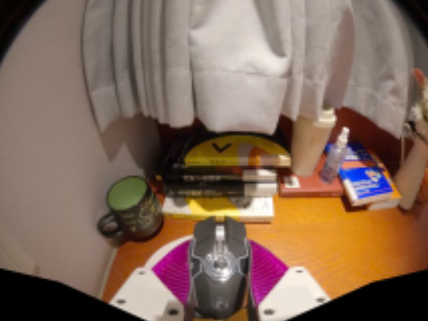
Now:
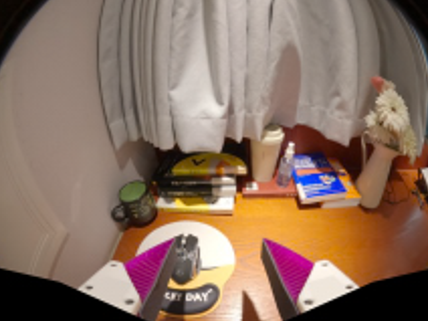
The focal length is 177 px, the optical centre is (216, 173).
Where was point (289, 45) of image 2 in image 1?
[347, 10]
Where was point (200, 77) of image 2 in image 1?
[243, 15]
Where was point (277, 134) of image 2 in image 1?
[330, 115]
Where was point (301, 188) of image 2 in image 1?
[351, 186]
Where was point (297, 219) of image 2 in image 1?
[347, 225]
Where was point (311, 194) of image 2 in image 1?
[363, 194]
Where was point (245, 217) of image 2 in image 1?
[287, 225]
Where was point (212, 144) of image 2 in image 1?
[265, 118]
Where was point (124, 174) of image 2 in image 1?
[114, 166]
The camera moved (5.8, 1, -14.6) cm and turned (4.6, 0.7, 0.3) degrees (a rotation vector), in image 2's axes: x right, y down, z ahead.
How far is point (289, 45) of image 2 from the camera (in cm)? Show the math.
In image 1: (347, 10)
Lens distortion: too large to triangulate
Estimated depth ~ 27.3 cm
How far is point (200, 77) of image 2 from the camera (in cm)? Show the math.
In image 1: (243, 15)
Lens distortion: too large to triangulate
Estimated depth ~ 29.9 cm
